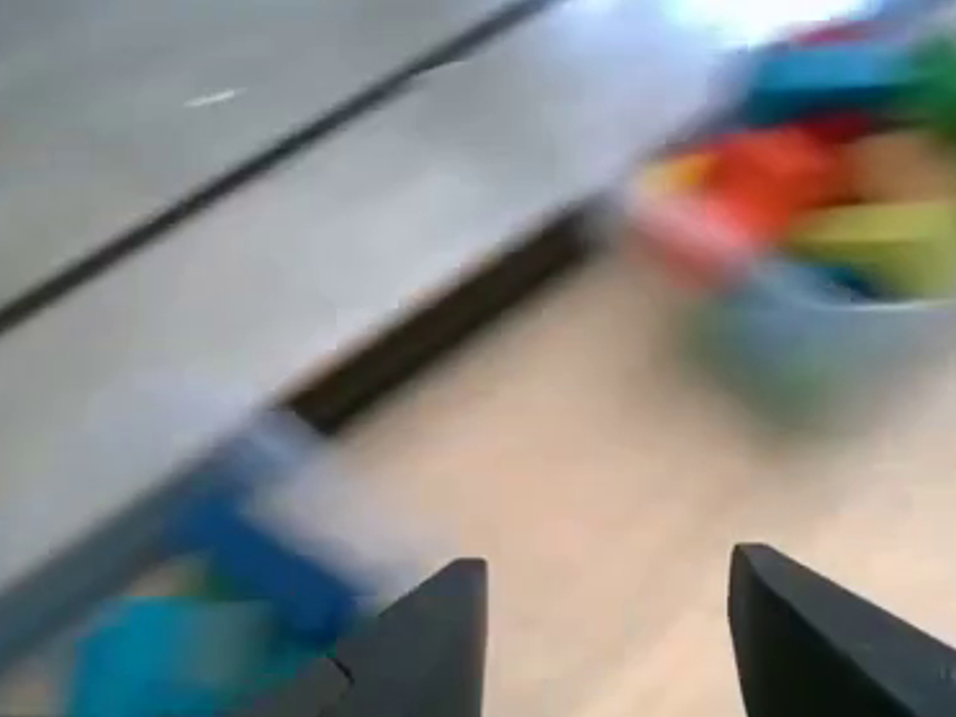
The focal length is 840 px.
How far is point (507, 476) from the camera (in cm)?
31.5
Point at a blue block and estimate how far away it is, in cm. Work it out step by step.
Position in the image: (818, 78)
Edge pixels: (747, 90), (908, 67)
Apparent span = √((908 − 747)² + (90 − 67)²) = 163 px
True span ≈ 6.3 cm
Depth = focal length × true span / apparent span = 840 × 6.3 / 163 = 32.5 cm
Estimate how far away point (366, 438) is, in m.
0.330
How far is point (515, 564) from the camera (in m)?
0.296
